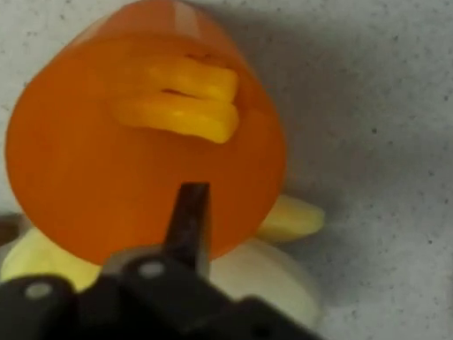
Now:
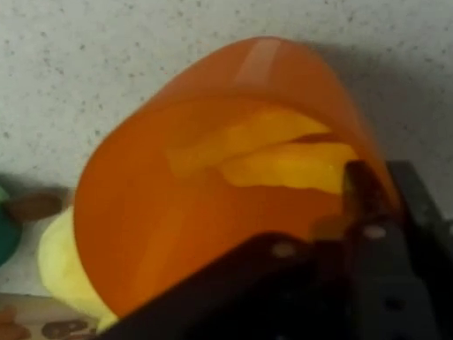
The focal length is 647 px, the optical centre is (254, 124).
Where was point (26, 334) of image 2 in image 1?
out of view
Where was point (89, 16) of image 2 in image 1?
[29, 56]
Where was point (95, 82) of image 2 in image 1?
hidden
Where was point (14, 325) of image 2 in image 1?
out of view
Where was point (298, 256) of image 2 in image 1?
on the gripper
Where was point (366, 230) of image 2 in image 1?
on the gripper
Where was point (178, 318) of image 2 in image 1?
on the gripper
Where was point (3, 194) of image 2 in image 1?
out of view
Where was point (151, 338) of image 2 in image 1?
on the gripper
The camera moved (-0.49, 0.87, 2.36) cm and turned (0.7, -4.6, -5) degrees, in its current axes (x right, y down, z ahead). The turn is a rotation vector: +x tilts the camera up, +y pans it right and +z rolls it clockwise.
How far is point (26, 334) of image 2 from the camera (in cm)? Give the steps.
In image 1: out of view, so can't triangulate
Depth ≈ 27.1 cm
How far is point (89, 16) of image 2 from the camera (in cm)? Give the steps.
In image 1: (29, 56)
Lens distortion: small
With the camera's turn undone = (29, 56) rotated by (-0.7, 4.6, 5) degrees = (92, 49)
Shift in y = 49 - 16 = 33 px
Pixels from centre = 49 - 124 = -75 px
Depth = (focal length · move down - pixels from centre · move ahead) / shift = (647 · 0.87 - (-75) · 2.36) / 33 = (562.89 - (-177)) / 33 = 739.89 / 33 = 22.4 cm
